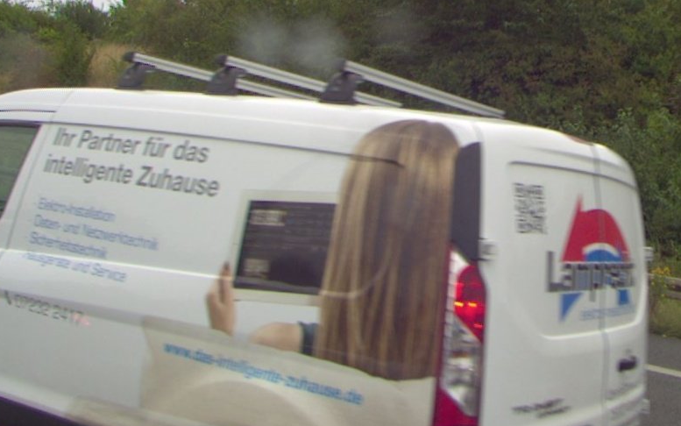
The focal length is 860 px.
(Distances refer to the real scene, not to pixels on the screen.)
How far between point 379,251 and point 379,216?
0.10 meters

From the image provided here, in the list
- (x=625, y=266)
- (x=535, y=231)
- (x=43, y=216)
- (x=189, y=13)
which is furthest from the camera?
(x=189, y=13)

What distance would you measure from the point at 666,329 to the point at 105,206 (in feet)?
6.95

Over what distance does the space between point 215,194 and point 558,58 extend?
19.0m

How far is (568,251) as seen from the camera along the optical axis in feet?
8.07

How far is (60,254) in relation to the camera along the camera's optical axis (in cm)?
349

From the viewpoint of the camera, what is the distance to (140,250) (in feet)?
10.6

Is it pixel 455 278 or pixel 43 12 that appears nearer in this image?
pixel 455 278

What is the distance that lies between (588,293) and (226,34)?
26864 millimetres

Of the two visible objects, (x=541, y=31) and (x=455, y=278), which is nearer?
(x=455, y=278)

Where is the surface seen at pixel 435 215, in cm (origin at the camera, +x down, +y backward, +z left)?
(1, -251, -28)

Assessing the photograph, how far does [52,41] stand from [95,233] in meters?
41.0

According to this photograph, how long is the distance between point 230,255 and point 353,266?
497mm

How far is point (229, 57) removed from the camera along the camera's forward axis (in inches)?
1105

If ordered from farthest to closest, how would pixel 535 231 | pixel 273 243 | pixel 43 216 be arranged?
pixel 43 216
pixel 273 243
pixel 535 231

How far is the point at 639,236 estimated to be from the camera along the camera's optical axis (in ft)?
9.09

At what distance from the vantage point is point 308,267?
2725 millimetres

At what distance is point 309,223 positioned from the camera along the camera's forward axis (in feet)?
9.08

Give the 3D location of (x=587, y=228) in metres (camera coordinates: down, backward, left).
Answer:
(0.04, -2.53, -0.74)

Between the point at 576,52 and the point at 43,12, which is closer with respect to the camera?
the point at 576,52

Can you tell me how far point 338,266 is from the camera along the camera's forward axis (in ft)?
8.81

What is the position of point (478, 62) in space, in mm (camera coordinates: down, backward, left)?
(-3746, -22045, -3578)

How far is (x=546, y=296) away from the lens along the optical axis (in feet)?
7.72
